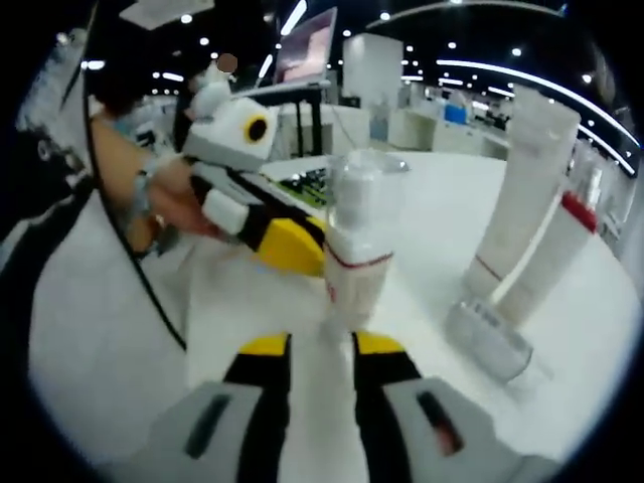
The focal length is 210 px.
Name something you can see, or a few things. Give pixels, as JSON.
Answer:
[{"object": "tube", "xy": [519, 196]}, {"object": "clear bottle", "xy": [488, 336]}]

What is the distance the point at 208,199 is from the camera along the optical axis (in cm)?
12.5

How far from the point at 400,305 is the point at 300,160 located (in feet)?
1.290

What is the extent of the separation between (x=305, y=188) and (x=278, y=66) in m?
0.631

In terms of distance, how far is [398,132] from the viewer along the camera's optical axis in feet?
9.603

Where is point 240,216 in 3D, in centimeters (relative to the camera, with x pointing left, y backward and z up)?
(5.2, -12.6, 1.5)

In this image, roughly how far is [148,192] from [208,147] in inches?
3.64

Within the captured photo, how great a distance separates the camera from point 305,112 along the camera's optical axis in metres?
1.622

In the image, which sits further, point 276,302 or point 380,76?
point 380,76

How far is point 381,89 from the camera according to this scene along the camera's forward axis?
3039 mm

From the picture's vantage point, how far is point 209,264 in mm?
203

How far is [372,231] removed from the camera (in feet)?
0.277

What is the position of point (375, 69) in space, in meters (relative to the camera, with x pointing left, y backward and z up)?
(-0.979, -2.852, 3.140)

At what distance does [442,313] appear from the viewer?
15.2 cm

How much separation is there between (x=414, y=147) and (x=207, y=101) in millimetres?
3589

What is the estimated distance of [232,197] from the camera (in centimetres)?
12.8

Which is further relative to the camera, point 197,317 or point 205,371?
point 197,317

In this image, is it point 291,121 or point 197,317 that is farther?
point 291,121
